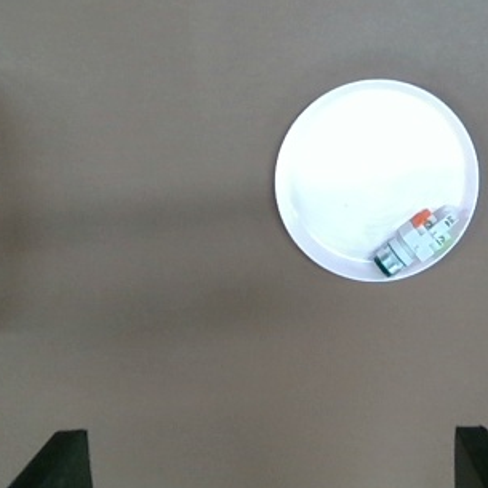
For the white plate at x=376, y=154, the width is seven inches.
The distance between the camera and the white plate at x=376, y=154 comes out to twenty-three inches.
